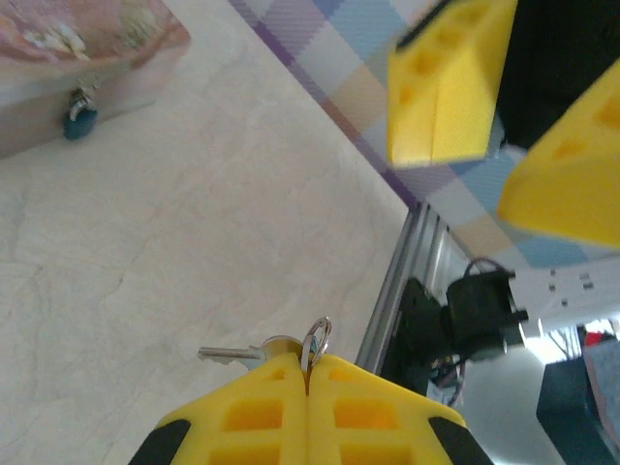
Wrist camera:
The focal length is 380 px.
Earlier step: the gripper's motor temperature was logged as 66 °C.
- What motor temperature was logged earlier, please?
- It was 66 °C.
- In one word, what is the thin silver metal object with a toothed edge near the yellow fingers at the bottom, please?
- Key
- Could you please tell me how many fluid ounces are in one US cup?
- There are 8 US fluid ounces in one US cup.
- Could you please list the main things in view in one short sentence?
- I can see yellow gripper fingers, a key with a metal ring, a pale tabletop, a pink patterned box-like object with a small blue item on its front, checked fabric and some robot parts.
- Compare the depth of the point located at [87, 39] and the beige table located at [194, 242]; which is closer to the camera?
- The nearer one is the point located at [87, 39].
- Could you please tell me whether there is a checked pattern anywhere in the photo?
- Yes, there is a checked pattern near the top of the photo.
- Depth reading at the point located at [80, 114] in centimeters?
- Its depth is about 29.3 cm.
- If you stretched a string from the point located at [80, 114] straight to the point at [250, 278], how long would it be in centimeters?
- That's roughly 20.3 cm.
